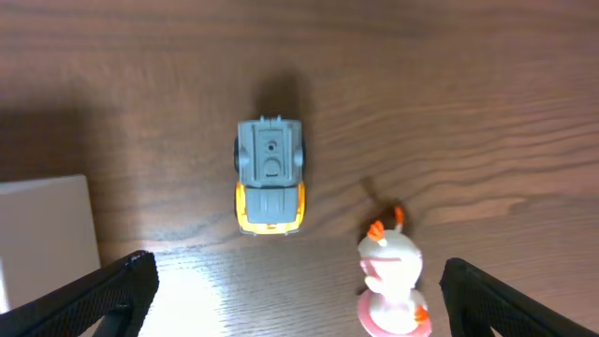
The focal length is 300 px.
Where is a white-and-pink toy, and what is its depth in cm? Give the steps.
Location: (391, 305)
Endpoints: (365, 278), (421, 270)
Span in pixels = √((421 - 365)² + (278 - 270)²) = 57 px
Actual span ≈ 5.3 cm
Distance = focal length × actual span / span in pixels = 300 × 5.3 / 57 = 27.9 cm
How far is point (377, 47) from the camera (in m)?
0.297
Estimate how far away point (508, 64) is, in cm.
31.4
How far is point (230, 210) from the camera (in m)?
0.295
